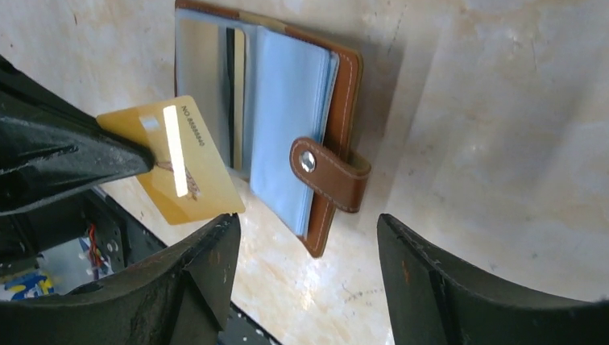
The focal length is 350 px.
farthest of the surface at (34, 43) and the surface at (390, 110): the surface at (34, 43)
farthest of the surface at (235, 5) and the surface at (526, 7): the surface at (235, 5)
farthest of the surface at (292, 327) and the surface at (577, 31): the surface at (292, 327)
